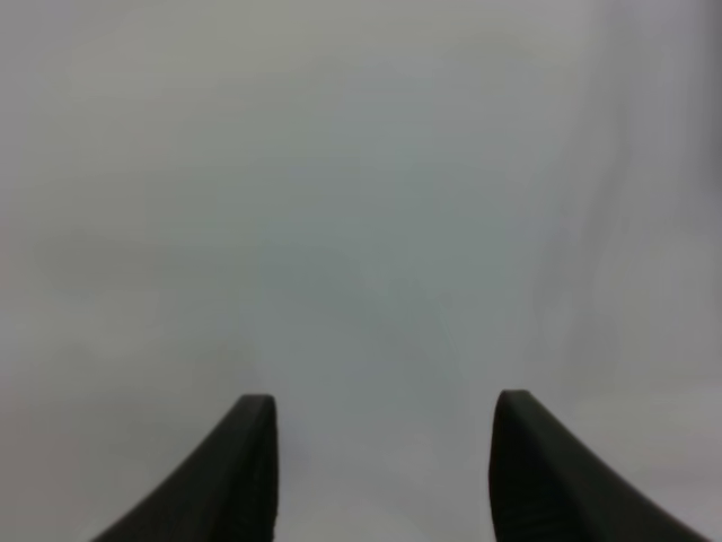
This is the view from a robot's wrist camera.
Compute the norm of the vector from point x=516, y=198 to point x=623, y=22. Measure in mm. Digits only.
51
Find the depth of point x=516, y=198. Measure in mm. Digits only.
163
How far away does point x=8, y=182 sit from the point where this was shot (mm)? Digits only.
188
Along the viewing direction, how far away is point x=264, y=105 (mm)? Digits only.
181
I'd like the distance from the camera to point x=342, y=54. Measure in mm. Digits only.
180
